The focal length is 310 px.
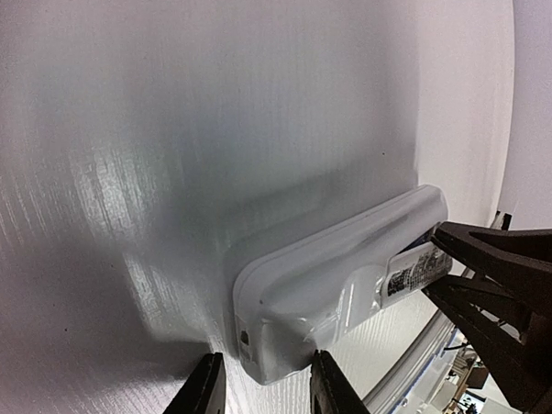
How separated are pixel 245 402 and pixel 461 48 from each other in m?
0.26

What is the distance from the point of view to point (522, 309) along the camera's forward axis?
11.5 centimetres

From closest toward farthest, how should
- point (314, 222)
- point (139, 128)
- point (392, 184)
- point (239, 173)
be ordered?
point (139, 128) < point (239, 173) < point (314, 222) < point (392, 184)

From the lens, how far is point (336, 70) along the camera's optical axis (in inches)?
3.81

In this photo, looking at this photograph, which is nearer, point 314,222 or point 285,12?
point 285,12

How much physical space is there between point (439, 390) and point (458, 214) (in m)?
0.65

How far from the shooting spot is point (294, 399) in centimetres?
14.2

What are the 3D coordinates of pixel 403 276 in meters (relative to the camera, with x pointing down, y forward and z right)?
(0.028, 0.116, 0.051)

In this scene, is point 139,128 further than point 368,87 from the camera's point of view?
No

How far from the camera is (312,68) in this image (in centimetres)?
8.9

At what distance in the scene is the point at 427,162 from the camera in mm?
171

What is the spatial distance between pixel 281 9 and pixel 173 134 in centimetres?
4.6

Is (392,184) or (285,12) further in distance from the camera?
(392,184)

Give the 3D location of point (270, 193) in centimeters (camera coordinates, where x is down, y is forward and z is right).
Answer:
(-0.4, 9.1, -0.2)

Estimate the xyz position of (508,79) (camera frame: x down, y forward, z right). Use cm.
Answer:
(-19.7, 36.6, 36.3)

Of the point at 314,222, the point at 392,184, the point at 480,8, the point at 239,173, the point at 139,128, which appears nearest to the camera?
the point at 139,128

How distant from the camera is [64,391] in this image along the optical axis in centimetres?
6.0

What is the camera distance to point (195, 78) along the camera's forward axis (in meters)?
0.07

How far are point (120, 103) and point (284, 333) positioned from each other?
0.07 m

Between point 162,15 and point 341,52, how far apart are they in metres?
0.06

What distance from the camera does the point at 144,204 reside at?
6.6cm

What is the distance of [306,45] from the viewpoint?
8.5 centimetres

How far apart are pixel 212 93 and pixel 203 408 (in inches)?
3.07
